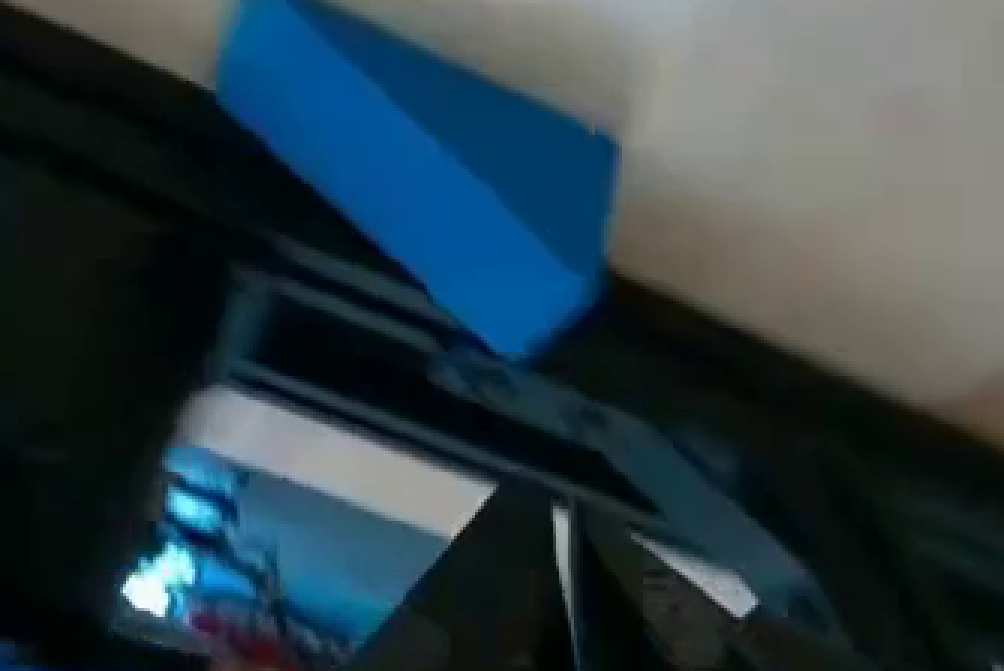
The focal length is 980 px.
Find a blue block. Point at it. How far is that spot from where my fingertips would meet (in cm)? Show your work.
Where the fingertips would meet: at (550, 519), depth: about 11.0 cm
Blue block: at (467, 176), depth: about 13.3 cm
Ahead = object depth - fingertip depth = 13.3 - 11.0 = 2.3 cm
Right of the fingertips: about -0.9 cm
Down from the fingertips: about -4.3 cm
Straight-line distance = sqrt(ahead^2 + right^2 + down^2) = sqrt(2.3^2 + (-0.9)^2 + (-4.3)^2) = 5.0 cm
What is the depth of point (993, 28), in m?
0.113
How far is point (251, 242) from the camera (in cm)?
15.9
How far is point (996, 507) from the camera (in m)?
0.193
